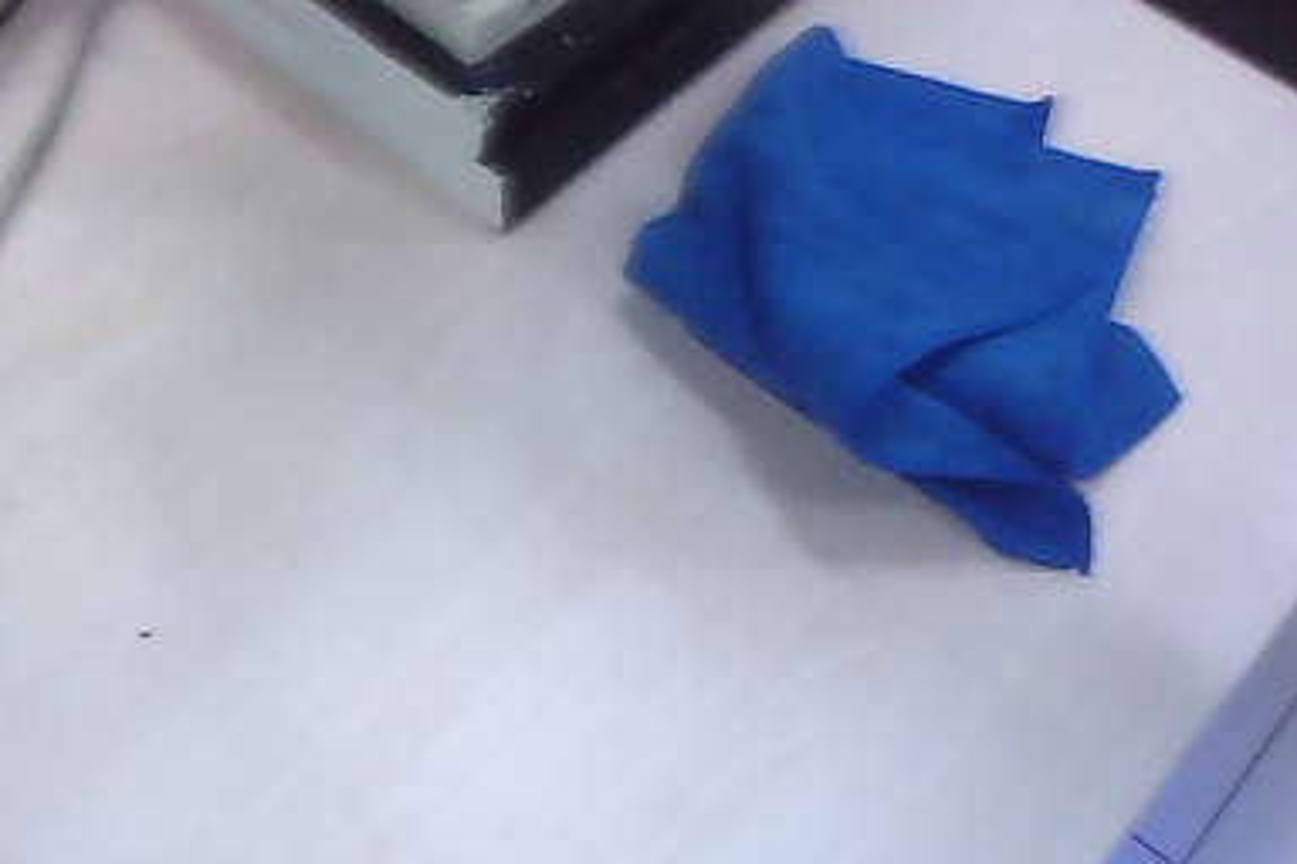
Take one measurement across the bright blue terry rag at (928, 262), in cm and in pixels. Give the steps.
True size ≈ 20.2 cm
Edges: (726, 125), (1160, 420)
Apparent size = √((1160 − 726)² + (420 − 125)²) = 525 px
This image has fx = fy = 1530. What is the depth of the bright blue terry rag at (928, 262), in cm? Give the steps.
Distance = focal length × true size / apparent size = 1530 × 20.2 / 525 = 58.9 cm
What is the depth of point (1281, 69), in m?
0.684
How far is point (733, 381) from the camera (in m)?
0.598
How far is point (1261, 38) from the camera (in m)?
0.691
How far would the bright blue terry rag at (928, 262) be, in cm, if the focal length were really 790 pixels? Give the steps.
Distance = focal length × true size / apparent size = 790 × 20.2 / 525 = 30.4 cm
